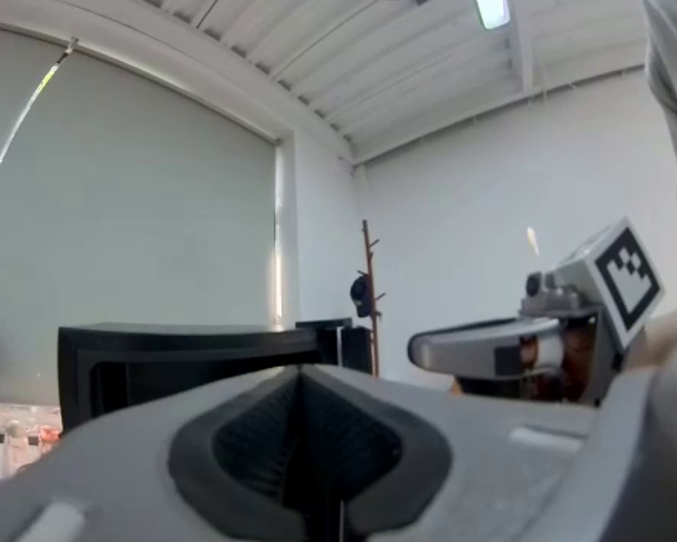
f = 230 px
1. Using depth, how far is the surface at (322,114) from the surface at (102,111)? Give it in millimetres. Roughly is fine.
around 1788 mm
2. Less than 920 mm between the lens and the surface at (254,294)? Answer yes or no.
no
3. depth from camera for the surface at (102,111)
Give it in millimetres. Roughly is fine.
around 659 mm
